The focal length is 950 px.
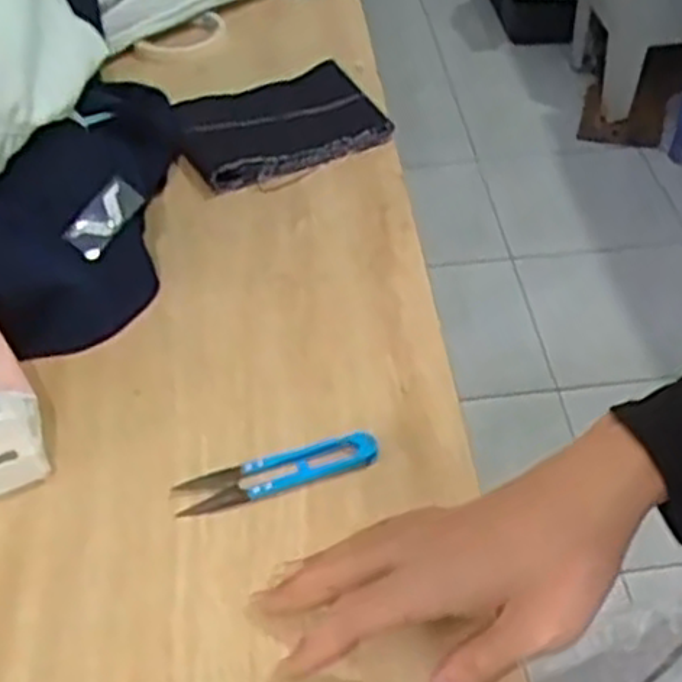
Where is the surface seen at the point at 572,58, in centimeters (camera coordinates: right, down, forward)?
(62.1, -75.4, 254.6)

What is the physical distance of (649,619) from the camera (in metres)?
0.535

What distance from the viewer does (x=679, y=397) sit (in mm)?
436

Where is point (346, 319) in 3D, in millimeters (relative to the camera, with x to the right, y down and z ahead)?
(5, -15, 671)

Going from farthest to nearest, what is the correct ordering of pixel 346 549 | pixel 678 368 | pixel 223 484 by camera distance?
pixel 678 368, pixel 223 484, pixel 346 549

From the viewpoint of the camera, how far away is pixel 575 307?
200.7 centimetres

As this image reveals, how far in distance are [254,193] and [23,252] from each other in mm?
203

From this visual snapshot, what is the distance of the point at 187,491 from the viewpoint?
1.856 feet

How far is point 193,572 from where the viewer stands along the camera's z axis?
524 mm

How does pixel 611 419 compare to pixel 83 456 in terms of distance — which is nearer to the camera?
pixel 611 419

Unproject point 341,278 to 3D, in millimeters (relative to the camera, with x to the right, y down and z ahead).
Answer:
(1, -46, 714)

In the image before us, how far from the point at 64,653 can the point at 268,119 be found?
52.2 cm

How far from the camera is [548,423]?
5.417 feet

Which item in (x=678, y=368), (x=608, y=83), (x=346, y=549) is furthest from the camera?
(x=608, y=83)

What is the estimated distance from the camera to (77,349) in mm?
680

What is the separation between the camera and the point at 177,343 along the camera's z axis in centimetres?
67.0

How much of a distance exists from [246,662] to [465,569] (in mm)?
135

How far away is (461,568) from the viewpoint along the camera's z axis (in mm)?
419

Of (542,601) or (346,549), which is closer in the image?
(542,601)

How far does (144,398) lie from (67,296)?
0.318ft

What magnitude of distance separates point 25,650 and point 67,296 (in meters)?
0.264

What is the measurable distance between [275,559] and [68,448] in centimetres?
16.5

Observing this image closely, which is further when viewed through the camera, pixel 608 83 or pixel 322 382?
pixel 608 83
